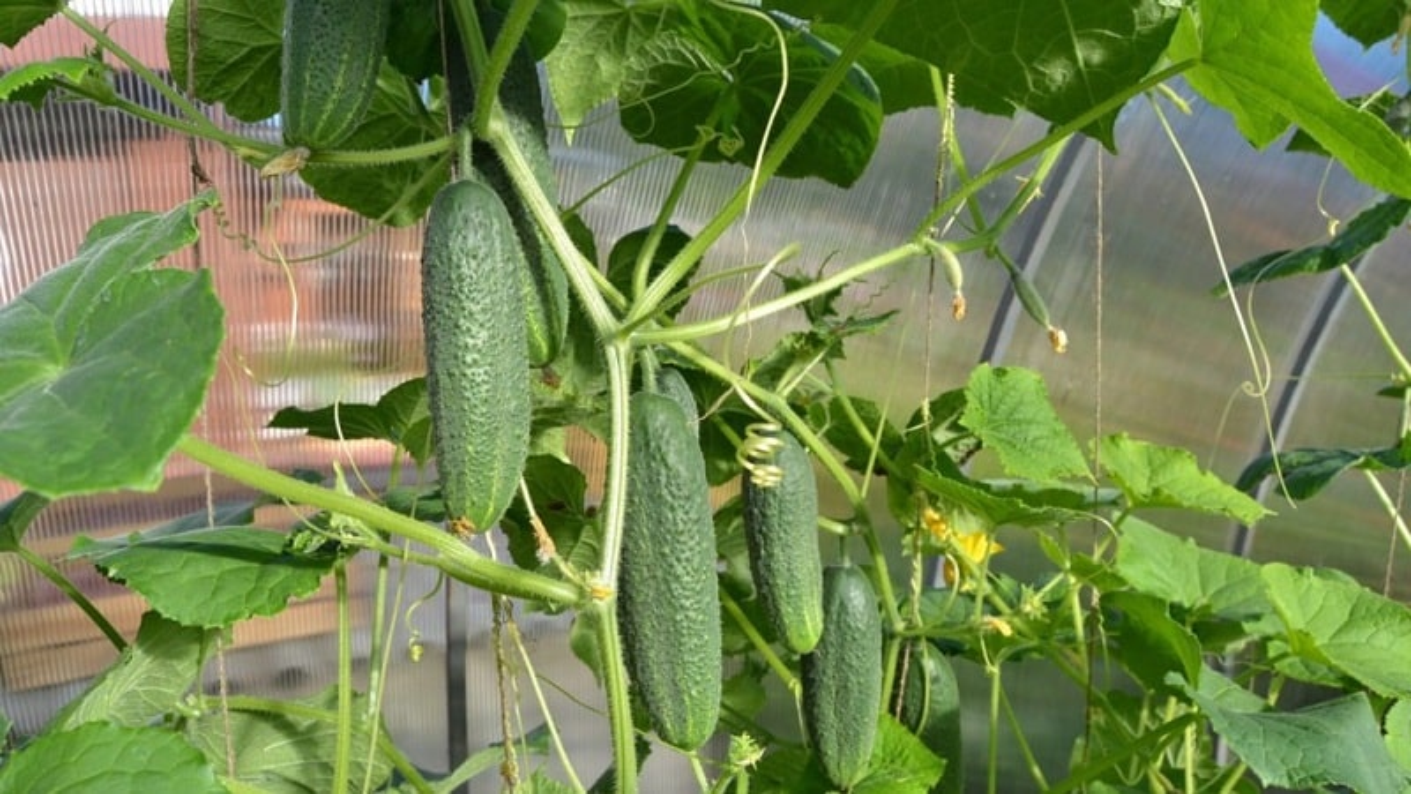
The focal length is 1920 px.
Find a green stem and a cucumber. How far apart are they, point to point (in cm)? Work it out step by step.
Green stem: at (388, 521), depth: about 60.5 cm
Cucumber: at (671, 576), depth: about 62.0 cm
Difference across the image: about 9.1 cm
Depth difference = 62.0 - 60.5 = 1.5 cm
Total distance = sqrt(difference across the image^2 + depth difference^2) = sqrt(9.1^2 + 1.5^2) = 9.2 cm
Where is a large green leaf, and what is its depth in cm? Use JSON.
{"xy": [210, 572], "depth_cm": 68.0}
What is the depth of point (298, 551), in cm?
68.1
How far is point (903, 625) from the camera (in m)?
0.866
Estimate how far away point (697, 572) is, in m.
0.624
